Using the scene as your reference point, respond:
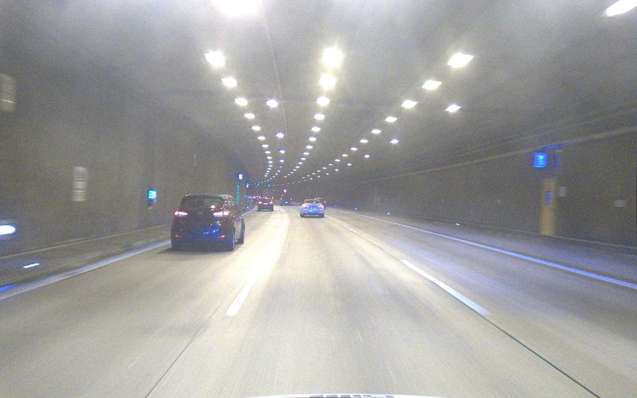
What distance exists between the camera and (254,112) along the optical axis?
79.0ft

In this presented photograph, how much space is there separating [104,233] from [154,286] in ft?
26.7

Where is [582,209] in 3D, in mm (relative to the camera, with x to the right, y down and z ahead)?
(9287, 452, 19262)

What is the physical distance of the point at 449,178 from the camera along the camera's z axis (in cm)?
3597

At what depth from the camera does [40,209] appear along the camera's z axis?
40.9 feet

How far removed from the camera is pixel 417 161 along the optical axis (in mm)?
45078

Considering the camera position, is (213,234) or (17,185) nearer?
(17,185)

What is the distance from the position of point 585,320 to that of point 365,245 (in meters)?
10.8

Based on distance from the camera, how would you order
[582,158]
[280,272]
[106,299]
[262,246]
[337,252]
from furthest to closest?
[582,158] → [262,246] → [337,252] → [280,272] → [106,299]

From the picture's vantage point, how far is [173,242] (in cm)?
1348

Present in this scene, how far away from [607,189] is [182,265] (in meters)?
13.8

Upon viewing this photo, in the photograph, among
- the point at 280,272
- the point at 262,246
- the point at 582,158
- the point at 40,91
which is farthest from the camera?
the point at 582,158

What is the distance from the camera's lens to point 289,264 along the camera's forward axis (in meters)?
12.5

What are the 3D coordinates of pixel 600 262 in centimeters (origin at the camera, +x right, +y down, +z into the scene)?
(688, 158, 1331)

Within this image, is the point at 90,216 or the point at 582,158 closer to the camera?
the point at 90,216

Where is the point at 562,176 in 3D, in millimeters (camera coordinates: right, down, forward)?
(9232, -697, 20715)

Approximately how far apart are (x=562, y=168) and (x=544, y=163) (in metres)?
1.17

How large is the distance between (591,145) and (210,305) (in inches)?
632

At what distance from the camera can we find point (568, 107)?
64.4 ft

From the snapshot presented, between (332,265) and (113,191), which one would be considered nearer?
(332,265)

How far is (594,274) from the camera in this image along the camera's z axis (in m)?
11.1

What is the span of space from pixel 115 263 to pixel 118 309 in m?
5.54

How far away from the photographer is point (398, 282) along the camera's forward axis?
9992mm
